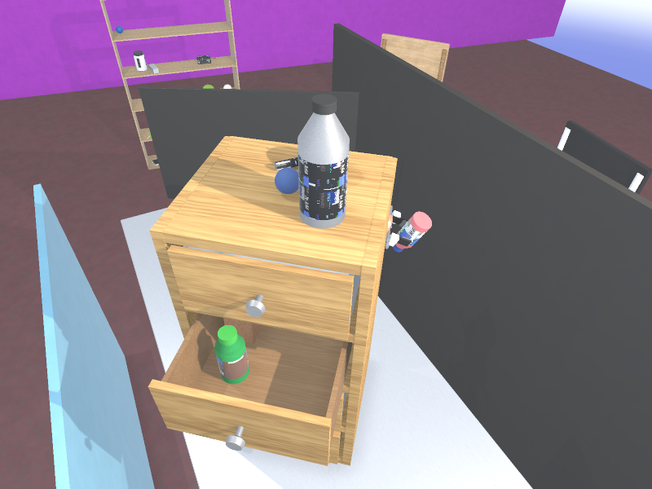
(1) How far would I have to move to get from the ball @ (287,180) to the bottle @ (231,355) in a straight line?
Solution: 11.5 inches.
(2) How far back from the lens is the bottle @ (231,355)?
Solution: 28.1 inches.
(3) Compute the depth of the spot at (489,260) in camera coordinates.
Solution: 46.5 inches.
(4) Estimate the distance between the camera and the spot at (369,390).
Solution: 43.5 inches.
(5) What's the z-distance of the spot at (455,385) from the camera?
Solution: 60.1 inches.
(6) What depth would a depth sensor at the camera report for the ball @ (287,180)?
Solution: 25.8 inches.
